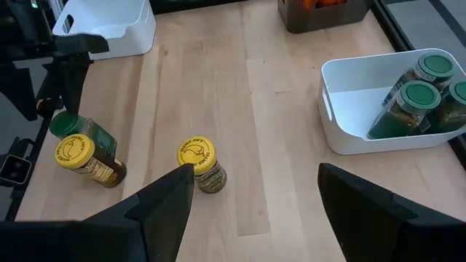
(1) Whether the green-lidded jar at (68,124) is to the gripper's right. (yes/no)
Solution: no
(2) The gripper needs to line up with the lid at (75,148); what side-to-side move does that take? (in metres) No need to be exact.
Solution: left 0.22 metres
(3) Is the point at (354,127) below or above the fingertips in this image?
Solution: above
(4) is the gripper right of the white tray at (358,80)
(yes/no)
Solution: no
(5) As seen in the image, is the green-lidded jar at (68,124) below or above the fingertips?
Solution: above
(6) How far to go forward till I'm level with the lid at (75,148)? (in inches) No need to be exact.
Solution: 8 inches
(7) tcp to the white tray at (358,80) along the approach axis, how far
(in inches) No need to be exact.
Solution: 13 inches
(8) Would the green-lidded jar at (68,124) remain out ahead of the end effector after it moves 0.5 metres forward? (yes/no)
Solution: no
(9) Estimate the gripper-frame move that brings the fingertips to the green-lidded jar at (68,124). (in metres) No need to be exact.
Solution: left 0.25 metres, down 0.05 metres, forward 0.23 metres
